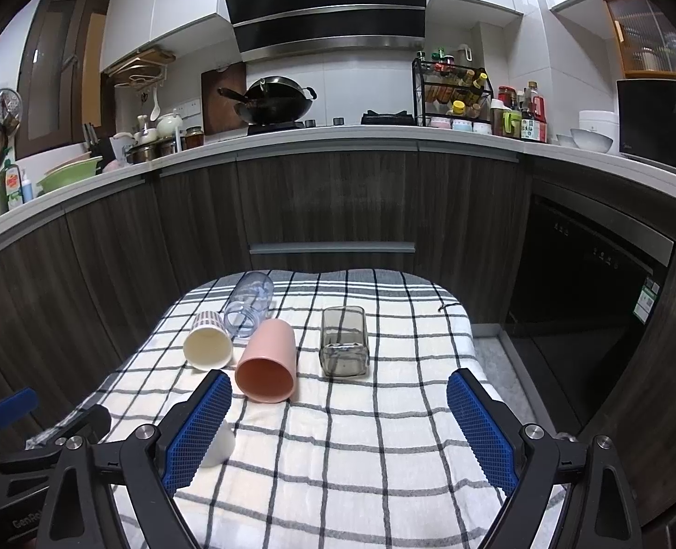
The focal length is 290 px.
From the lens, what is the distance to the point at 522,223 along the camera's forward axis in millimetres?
845

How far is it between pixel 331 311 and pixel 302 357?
12.4 cm

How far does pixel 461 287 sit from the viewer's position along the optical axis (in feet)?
3.298

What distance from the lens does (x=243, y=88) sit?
1.222 meters

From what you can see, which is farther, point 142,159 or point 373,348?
point 142,159

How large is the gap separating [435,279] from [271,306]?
26.64 inches

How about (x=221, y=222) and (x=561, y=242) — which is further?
(x=221, y=222)

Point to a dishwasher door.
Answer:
[590, 299]

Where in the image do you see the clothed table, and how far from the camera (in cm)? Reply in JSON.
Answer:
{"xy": [358, 484], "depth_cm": 22.2}

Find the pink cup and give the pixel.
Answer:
(268, 362)

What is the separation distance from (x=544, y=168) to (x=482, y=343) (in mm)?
746

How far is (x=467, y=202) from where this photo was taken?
86.4 cm

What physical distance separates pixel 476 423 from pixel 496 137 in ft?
3.091

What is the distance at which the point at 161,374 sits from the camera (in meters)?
0.363

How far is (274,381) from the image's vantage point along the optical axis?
1.116 ft

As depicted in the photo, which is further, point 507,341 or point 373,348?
point 507,341

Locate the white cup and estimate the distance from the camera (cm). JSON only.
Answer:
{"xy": [219, 445], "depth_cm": 24.1}

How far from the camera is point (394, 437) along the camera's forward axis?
0.274 m

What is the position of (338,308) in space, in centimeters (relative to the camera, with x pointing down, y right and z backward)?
(6.0, 0.0, -50.7)

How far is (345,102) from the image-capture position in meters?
1.248

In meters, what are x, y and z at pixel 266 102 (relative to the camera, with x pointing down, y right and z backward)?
(-0.668, -0.271, -0.931)
